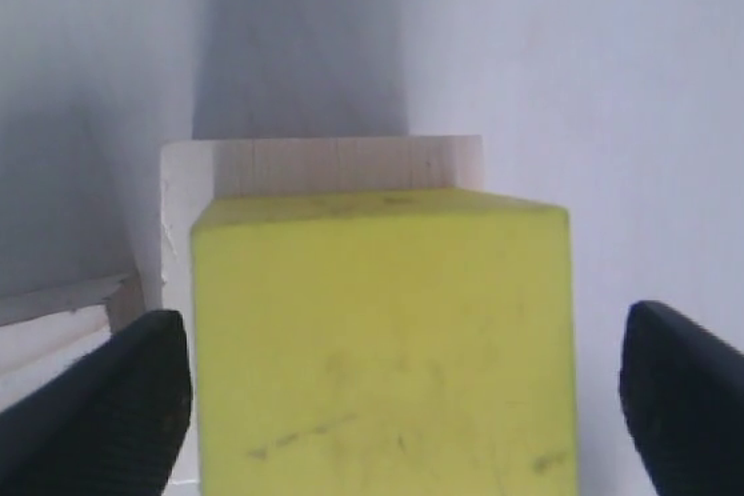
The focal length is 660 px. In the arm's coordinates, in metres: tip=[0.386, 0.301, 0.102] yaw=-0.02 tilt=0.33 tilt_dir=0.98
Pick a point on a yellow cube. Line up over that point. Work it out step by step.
Yellow cube: at (383, 334)
Going straight down, the gripper lands at: (406, 356)
Offset right in the picture ≈ -0.007 m
Offset up in the picture ≈ 0.011 m
Picture right, in the arm's axes = (cos(yaw), sin(yaw)) = (cos(-0.02), sin(-0.02)) = (1.000, -0.020)
Picture up, in the arm's axes = (-sin(yaw), cos(yaw)) = (0.020, 1.000)
Move = offset right × picture right + offset up × picture up = -0.007 × (1.000, -0.020) + 0.011 × (0.020, 1.000) = (-0.007, 0.011) m
Goal = tip + move = (0.386, 0.301) + (-0.007, 0.011) = (0.379, 0.312) m
Distance to move = √((-0.007)² + 0.011²) = 0.013 m
Lined up already (within 0.02 m)? 0.013 < 0.02, so yes
